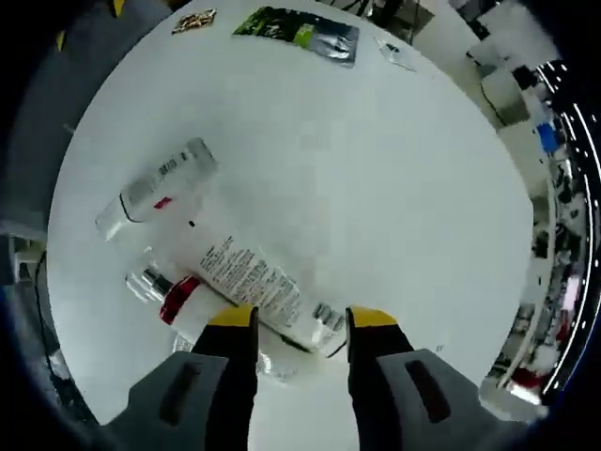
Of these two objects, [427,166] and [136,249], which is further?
[427,166]

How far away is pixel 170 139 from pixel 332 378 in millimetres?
296

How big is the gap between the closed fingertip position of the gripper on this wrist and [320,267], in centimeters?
4.3

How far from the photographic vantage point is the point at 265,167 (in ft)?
0.527

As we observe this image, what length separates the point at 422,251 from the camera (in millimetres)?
192

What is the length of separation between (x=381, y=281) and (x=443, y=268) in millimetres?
103

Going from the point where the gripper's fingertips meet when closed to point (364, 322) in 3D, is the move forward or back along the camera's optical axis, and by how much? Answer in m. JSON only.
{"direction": "back", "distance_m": 0.038}

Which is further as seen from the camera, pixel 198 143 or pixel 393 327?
pixel 198 143

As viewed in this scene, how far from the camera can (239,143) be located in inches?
6.16

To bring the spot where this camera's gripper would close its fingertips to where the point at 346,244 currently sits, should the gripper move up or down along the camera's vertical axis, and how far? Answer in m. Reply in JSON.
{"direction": "up", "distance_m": 0.035}

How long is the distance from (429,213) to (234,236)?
208mm

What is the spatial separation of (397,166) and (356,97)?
0.294ft

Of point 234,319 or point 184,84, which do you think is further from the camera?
point 184,84

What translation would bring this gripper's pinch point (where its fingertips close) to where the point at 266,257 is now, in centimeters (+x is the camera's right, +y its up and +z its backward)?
(-4.1, 2.6, -3.1)

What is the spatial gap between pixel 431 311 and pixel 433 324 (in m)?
0.026

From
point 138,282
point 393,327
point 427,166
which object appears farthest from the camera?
point 427,166

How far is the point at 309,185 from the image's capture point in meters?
0.168

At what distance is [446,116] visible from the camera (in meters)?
0.219

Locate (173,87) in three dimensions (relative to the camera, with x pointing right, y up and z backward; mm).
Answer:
(-137, 142, -141)

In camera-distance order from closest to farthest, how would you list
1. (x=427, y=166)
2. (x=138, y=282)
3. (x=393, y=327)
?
(x=393, y=327) → (x=138, y=282) → (x=427, y=166)

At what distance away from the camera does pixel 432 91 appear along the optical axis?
8.51 inches

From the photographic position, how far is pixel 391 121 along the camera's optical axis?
19.1 cm

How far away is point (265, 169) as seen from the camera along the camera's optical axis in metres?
0.160

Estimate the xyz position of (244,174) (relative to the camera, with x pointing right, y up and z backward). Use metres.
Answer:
(-0.048, 0.039, -0.157)

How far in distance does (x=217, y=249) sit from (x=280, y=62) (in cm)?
20.4

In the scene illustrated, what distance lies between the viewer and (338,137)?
0.175 meters

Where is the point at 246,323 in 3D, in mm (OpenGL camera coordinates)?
(-28, -50, -86)
